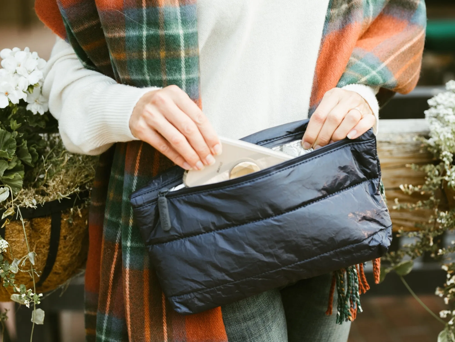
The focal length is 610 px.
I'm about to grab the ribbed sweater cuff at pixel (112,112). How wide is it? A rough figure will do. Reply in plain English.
Probably around 0.07 m.
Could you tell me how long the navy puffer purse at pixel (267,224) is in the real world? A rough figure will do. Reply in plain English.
0.24 m end to end.
